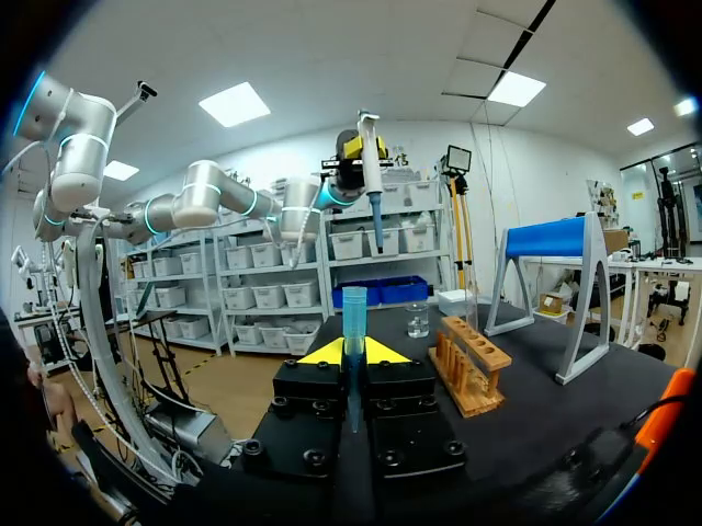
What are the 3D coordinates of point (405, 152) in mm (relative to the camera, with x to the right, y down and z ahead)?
(596, -1242, 2555)

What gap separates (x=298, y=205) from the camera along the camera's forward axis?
0.60 metres

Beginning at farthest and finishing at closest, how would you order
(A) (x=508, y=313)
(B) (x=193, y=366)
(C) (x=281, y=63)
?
(B) (x=193, y=366) > (C) (x=281, y=63) > (A) (x=508, y=313)

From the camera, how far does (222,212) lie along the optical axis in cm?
215.2

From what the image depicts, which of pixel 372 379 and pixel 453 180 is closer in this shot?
pixel 372 379

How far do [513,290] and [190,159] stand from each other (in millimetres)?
4911

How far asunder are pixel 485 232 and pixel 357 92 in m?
2.16

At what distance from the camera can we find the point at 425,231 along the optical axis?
1956 millimetres

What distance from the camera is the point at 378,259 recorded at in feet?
6.59

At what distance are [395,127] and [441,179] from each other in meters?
1.10

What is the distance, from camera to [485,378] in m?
0.31

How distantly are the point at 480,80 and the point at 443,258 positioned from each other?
2.05m

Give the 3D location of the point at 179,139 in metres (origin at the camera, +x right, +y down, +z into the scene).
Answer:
(-2.256, -1.486, 2.028)

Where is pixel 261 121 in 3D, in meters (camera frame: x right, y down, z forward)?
(-1.104, -1.580, 2.217)

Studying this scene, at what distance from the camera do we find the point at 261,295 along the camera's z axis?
213.0 centimetres

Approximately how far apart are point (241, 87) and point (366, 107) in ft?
4.59

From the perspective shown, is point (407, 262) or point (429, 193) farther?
point (407, 262)

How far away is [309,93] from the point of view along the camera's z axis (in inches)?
74.84

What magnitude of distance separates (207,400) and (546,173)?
478.2 centimetres

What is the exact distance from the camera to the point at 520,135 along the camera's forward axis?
8.012 feet

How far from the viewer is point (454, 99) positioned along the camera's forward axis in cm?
202.0

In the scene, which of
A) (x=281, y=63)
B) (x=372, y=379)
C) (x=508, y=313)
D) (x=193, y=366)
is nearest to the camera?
(x=372, y=379)
